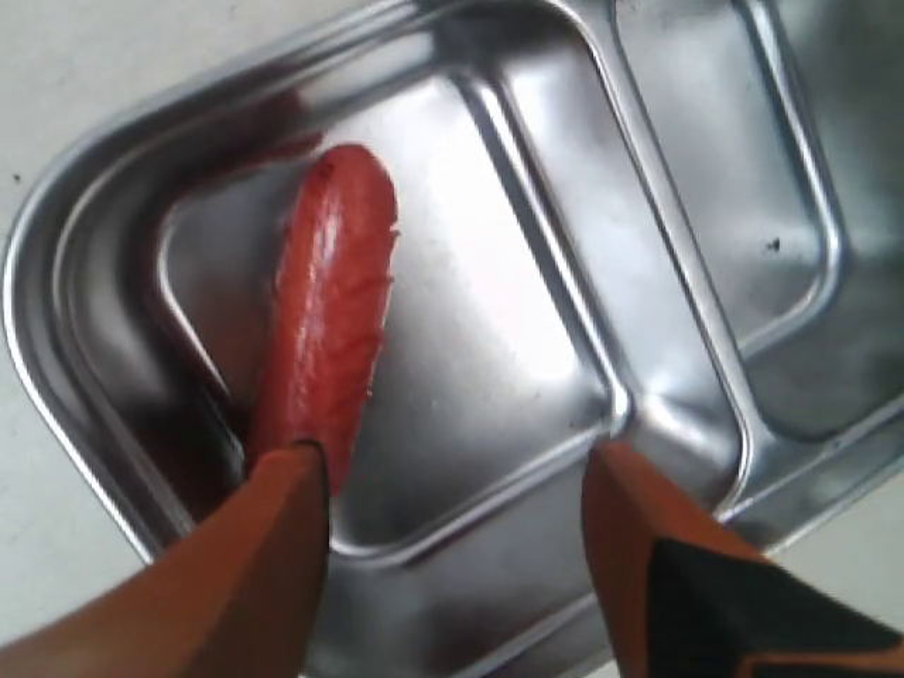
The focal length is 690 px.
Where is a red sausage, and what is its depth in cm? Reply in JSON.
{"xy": [334, 278], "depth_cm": 16.5}
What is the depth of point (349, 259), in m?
0.16
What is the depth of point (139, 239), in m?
0.16
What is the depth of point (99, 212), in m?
0.13
